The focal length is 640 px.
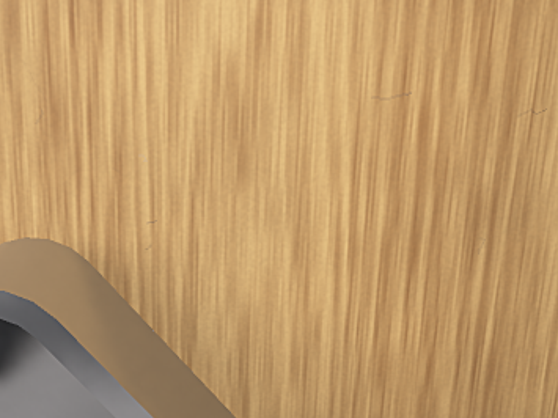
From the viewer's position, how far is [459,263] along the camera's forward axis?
0.13 metres

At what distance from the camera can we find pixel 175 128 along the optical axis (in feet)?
0.38

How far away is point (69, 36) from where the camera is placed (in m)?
0.11

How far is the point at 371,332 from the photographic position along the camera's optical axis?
13.1 centimetres

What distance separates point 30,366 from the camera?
121 mm

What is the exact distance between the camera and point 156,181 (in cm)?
11.9

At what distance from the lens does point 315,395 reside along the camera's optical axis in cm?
13.3

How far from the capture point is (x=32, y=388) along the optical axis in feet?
0.40

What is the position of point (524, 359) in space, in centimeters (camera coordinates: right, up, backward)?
(5.0, -3.1, -13.6)

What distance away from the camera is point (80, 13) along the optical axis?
0.362ft
